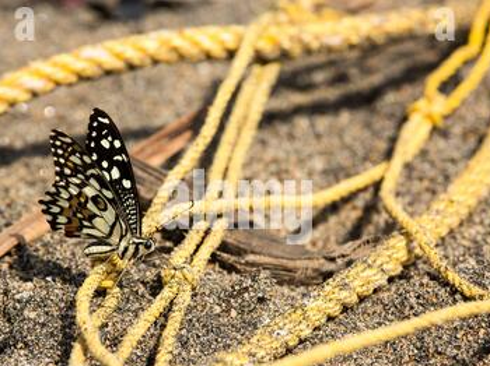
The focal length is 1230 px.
The breadth of the driftwood piece at 263,246 is about 0.015 m.
From the lens, the rope knot at 430,108 is about 0.489 m away.
The driftwood piece at 263,246 sits 0.430 m from the camera.
The distance of the butterfly at 95,192 from the driftwood piece at 263,246 is about 0.066 m.
